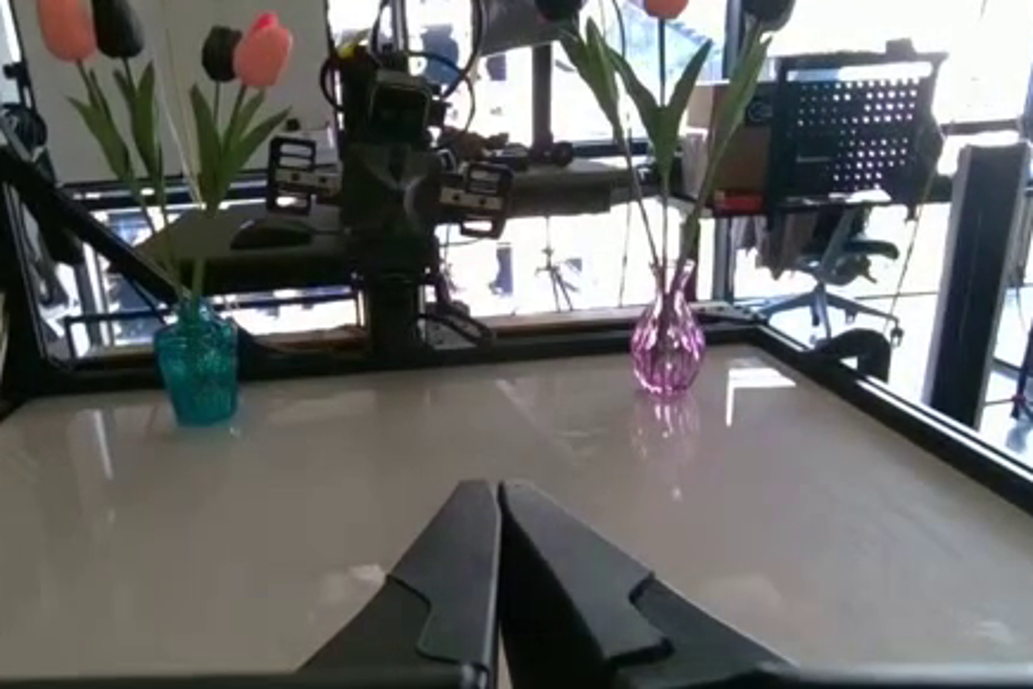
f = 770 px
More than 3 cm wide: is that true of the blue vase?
yep
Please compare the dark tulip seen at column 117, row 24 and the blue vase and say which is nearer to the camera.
dark tulip
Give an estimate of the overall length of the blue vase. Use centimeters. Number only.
10.3
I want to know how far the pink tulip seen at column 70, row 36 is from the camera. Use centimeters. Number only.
49.8
